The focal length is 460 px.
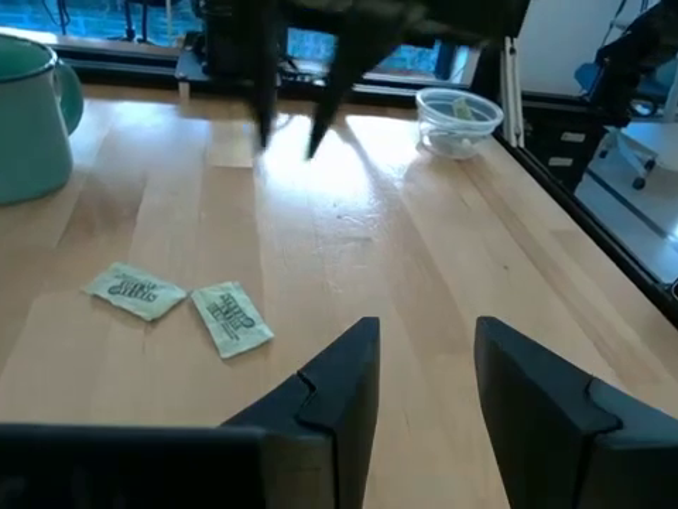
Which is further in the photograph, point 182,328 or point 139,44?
point 139,44

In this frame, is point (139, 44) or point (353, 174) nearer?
point (353, 174)

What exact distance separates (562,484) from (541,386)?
0.01 m

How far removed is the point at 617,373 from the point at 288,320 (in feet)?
0.76

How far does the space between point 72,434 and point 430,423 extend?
248 millimetres

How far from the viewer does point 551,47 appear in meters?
2.52

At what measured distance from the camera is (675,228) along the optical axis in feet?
7.06

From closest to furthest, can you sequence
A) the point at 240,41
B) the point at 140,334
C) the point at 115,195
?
the point at 140,334 < the point at 115,195 < the point at 240,41

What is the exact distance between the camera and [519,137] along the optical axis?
0.61 metres

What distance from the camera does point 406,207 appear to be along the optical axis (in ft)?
1.45

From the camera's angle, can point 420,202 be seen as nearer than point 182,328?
No

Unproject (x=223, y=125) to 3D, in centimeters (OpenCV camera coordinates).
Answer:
(-12.9, -14.6, 52.7)

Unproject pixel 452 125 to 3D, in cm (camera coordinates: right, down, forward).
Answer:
(13.1, -14.9, 51.9)

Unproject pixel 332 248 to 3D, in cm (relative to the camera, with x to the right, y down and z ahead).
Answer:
(-0.5, -0.5, 37.7)

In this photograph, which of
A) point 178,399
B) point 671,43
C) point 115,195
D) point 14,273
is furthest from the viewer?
point 671,43

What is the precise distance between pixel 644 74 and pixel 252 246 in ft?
2.23

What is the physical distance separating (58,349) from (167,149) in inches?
10.05

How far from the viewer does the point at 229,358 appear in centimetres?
27.9

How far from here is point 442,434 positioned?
0.25 m

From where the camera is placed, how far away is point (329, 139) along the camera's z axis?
21.09 inches

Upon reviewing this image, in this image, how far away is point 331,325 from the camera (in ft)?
1.02

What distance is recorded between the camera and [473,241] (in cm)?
41.3

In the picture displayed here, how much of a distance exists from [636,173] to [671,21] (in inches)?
95.00
